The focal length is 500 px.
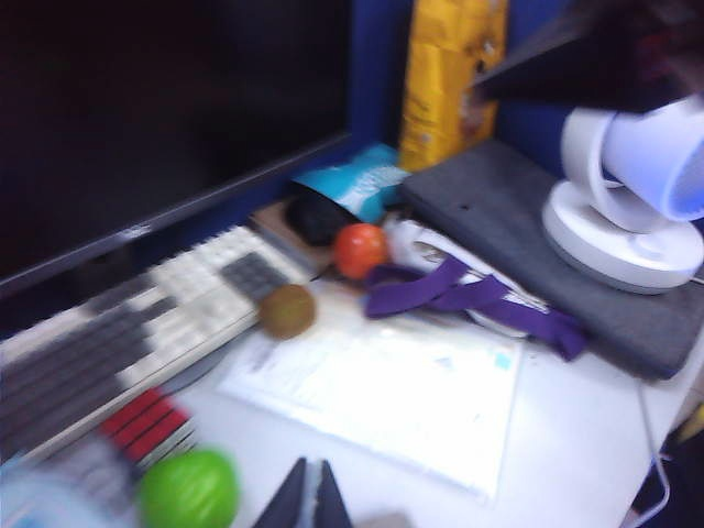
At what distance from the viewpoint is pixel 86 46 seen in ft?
1.168

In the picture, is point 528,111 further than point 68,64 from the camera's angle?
Yes

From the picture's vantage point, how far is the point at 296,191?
0.800 metres

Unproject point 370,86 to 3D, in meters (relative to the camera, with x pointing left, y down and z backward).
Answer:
(-0.014, -0.297, -0.829)

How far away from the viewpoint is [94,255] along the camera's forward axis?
17.56 inches

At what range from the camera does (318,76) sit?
556mm

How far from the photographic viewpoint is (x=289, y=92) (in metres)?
0.535

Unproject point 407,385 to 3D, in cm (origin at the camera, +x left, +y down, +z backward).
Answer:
(-5.1, 13.2, -55.0)

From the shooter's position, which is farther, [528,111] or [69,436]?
[528,111]

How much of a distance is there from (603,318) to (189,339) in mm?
477

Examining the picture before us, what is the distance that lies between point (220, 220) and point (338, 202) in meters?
0.172

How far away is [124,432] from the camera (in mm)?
438

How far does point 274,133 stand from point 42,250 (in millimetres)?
252

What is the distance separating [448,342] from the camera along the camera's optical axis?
0.603 metres

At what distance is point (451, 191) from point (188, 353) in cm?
41.5

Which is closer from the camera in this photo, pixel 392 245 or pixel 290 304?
pixel 290 304

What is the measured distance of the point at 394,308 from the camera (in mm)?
588

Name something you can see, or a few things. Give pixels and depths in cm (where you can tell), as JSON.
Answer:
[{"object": "white fan", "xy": [634, 193]}, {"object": "yellow bag", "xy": [452, 78], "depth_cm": 75.3}]
